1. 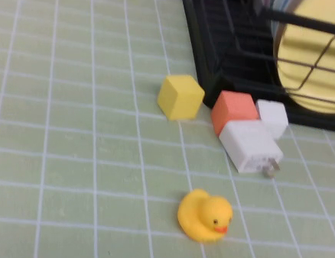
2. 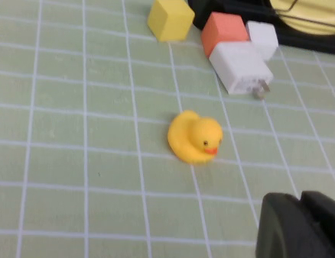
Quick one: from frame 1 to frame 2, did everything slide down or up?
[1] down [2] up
[2]
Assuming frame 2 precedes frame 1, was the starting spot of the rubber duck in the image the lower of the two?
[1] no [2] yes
[1]
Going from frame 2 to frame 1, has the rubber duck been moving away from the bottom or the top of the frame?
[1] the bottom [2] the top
[2]
